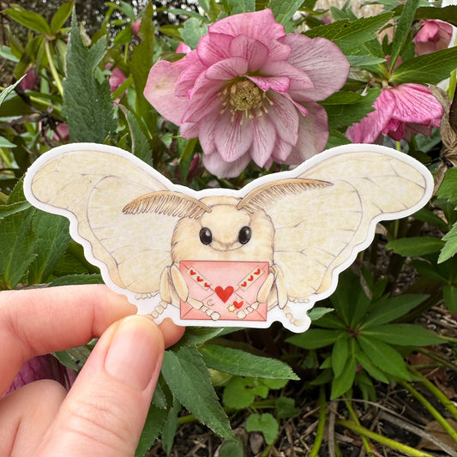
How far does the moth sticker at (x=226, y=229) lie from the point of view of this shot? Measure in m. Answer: Looks like 0.197 m.
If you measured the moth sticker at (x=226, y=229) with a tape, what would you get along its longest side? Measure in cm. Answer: Best guess, 10.9 cm.
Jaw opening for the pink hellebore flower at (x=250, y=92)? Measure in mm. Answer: 62 mm, roughly.
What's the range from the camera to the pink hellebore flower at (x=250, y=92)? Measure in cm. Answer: Its depth is about 22.8 cm.
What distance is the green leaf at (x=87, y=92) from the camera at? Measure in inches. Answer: I'd estimate 9.7 in.
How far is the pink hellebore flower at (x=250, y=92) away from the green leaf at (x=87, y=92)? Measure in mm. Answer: Looks like 59 mm.
